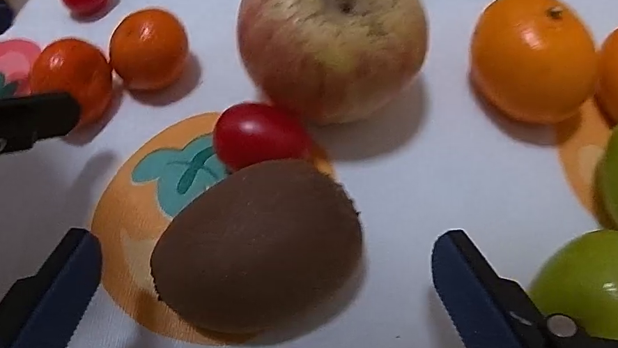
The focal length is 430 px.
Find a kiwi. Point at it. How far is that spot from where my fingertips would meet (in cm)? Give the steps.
Where the fingertips would meet: at (264, 234), depth ~ 12.9 cm
Kiwi: at (267, 242), depth ~ 11.3 cm
Ahead = object depth - fingertip depth = 11.3 - 12.9 = -1.6 cm
Right of the fingertips ~ 0.1 cm
Down from the fingertips ~ -0.3 cm
Straight-line distance = sqrt(ahead**2 + right**2 + down**2) = sqrt((-1.6)**2 + 0.1**2 + (-0.3)**2) = 1.6 cm
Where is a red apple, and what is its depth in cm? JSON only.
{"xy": [333, 24], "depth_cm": 13.2}
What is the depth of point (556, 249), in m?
0.14
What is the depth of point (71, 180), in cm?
16.8
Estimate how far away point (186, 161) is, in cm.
17.2
